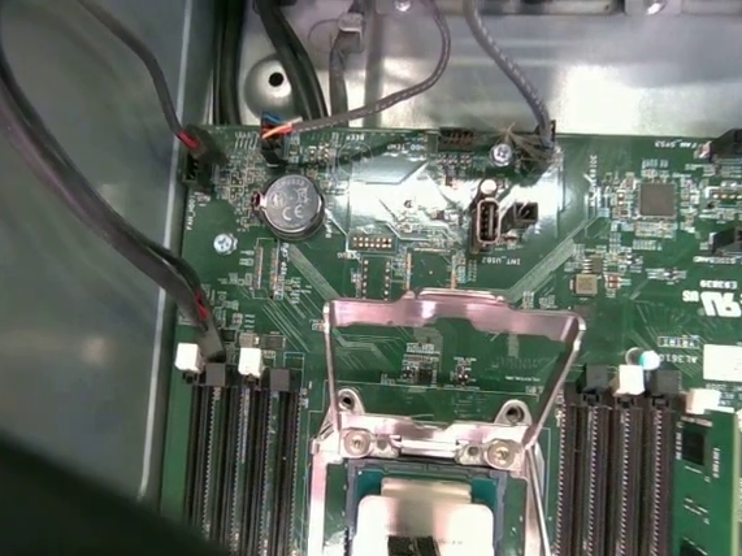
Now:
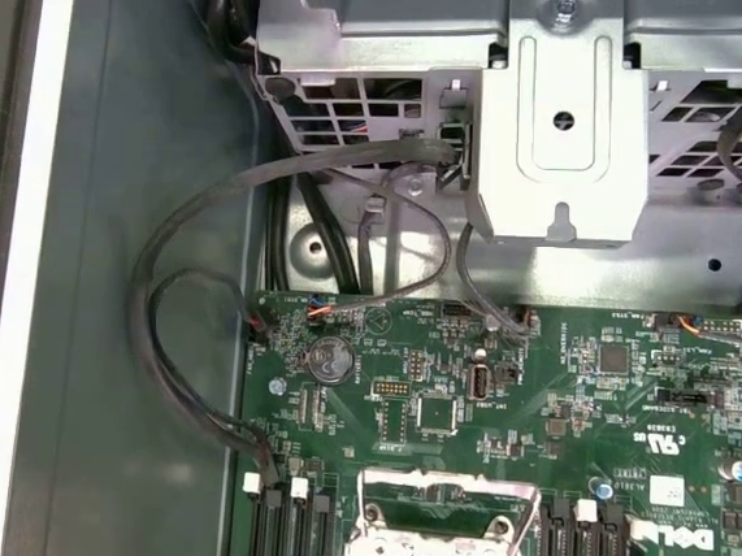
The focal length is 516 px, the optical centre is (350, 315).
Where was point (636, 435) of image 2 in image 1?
[686, 294]
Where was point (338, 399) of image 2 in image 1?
[303, 258]
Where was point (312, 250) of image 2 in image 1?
[272, 83]
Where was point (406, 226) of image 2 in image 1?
[391, 49]
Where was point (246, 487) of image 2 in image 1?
[180, 363]
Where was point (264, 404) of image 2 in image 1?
[208, 267]
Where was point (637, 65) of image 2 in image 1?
out of view
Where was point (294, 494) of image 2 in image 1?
[243, 370]
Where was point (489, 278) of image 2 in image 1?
[495, 111]
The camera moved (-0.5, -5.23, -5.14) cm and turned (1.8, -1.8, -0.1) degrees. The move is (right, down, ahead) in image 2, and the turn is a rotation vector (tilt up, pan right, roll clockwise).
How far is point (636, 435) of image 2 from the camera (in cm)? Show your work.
Match in image 1: (686, 294)
Lens distortion: small
With the camera's turn undone = (686, 294) rotated by (-1.8, 1.8, 0.1) degrees = (709, 311)
Disparity in y = 311 - 435 = -124 px
Pixels from centre = 311 - 315 = -4 px
Depth = (focal length * move down - pixels from centre * move ahead) / disparity = (516 * (-5.23) - (-4) * (-5.14)) / (-124) = (-2698.68 - 20.56) / (-124) = -2719.24 / (-124) = 21.9 cm
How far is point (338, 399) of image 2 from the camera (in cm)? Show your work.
Match in image 1: (303, 258)
Lens distortion: small
With the camera's turn undone = (303, 258) rotated by (-1.8, 1.8, 0.1) degrees = (320, 274)
Disparity in y = 274 - 399 = -125 px
Pixels from centre = 274 - 315 = -41 px
Depth = (focal length * move down - pixels from centre * move ahead) / disparity = (516 * (-5.23) - (-41) * (-5.14)) / (-125) = (-2698.68 - 210.74) / (-125) = -2909.42 / (-125) = 23.3 cm
